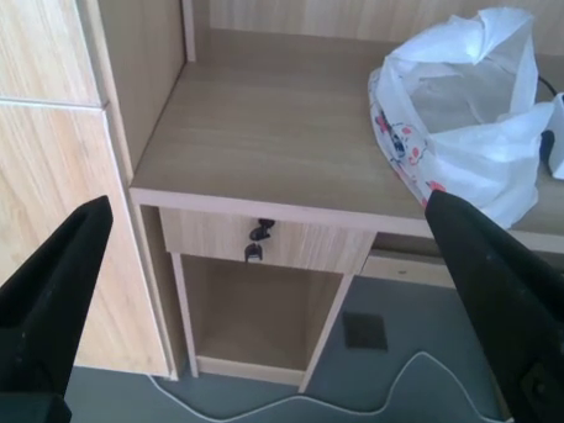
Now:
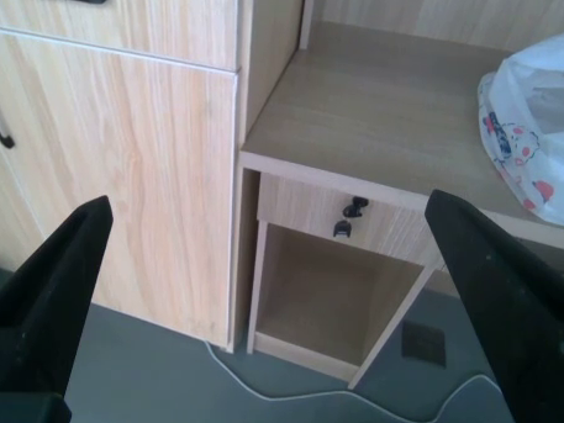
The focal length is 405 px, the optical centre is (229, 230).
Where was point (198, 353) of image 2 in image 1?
[141, 387]
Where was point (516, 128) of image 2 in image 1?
[405, 128]
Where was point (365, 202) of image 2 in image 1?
[272, 223]
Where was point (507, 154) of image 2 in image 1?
[402, 153]
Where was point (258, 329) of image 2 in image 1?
[198, 354]
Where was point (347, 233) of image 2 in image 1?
[259, 256]
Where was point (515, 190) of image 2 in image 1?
[413, 190]
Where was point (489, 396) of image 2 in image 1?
[432, 372]
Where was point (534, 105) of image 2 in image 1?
[423, 97]
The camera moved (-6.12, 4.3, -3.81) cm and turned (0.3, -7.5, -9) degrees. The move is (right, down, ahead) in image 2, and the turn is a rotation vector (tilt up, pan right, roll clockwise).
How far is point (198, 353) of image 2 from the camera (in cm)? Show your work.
Same point in image 1: (141, 387)
Lens distortion: small
Corrected for the turn = (141, 387) rotated by (-0.3, 7.5, 9) degrees = (172, 374)
Shift in x = 172 - 198 = -26 px
Pixels from centre = 172 - 229 = -57 px
Depth = (focal length * move right - pixels from centre * move ahead) / shift = (405 * (-6.12) - (-57) * (-3.81)) / (-26) = (-2478.6 - 217.17) / (-26) = -2695.77 / (-26) = 103.7 cm
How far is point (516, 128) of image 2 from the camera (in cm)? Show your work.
Same point in image 1: (405, 128)
Lens distortion: small
Corrected for the turn = (405, 128) rotated by (-0.3, 7.5, 9) degrees = (487, 158)
Shift in y = 158 - 128 = 30 px
Pixels from centre = 158 - 230 = -72 px
Depth = (focal length * move down - pixels from centre * move ahead) / shift = (405 * 4.3 - (-72) * (-3.81)) / 30 = (1741.5 - 274.32) / 30 = 1467.18 / 30 = 48.9 cm
